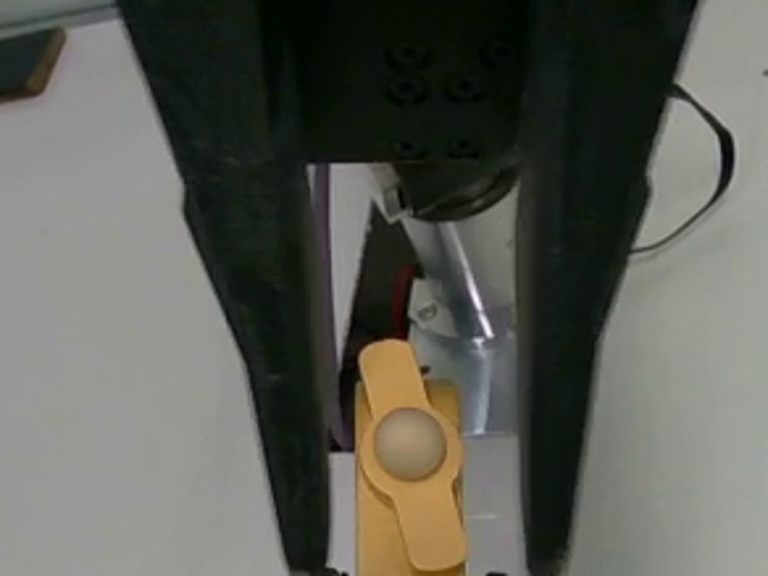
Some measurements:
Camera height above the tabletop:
40.5 centimeters
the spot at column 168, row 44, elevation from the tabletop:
34.2 centimeters
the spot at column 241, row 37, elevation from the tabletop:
34.0 centimeters
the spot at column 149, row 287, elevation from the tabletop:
0.0 centimeters
